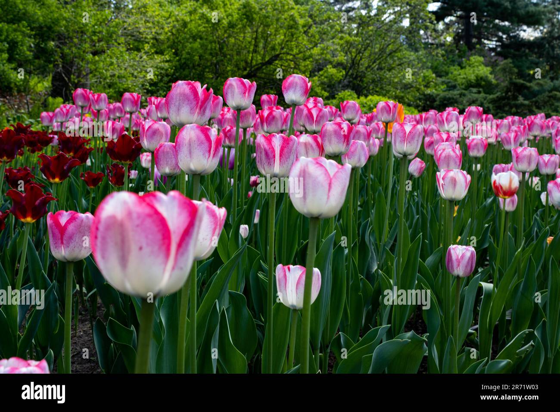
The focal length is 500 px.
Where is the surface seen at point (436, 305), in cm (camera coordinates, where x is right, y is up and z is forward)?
(49, -31, 155)

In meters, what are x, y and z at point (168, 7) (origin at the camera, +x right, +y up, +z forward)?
(-2.83, 5.02, 12.52)

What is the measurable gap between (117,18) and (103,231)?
12392 millimetres

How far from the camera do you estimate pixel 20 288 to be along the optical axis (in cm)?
149

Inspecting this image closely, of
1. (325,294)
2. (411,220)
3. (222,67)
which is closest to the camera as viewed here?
(325,294)

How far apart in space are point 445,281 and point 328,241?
583mm

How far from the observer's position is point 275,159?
1.25 meters

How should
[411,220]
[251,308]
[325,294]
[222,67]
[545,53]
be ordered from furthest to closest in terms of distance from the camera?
[545,53] > [222,67] > [411,220] > [251,308] > [325,294]

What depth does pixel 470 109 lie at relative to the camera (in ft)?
13.7

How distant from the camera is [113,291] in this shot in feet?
5.06

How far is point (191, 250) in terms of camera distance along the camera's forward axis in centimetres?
50

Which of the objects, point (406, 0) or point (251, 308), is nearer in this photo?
point (251, 308)

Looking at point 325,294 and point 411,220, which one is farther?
point 411,220

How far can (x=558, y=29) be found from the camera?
2239 cm

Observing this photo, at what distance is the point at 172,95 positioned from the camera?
4.56 ft

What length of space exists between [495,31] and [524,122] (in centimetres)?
2186

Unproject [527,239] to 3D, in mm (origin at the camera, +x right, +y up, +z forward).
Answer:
(1317, -178, 2639)

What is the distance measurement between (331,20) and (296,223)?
12.8m

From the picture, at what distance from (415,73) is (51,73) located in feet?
34.4

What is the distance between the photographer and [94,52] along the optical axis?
1230cm

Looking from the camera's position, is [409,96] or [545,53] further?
[545,53]

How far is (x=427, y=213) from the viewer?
271cm

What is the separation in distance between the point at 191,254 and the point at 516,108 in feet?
45.3
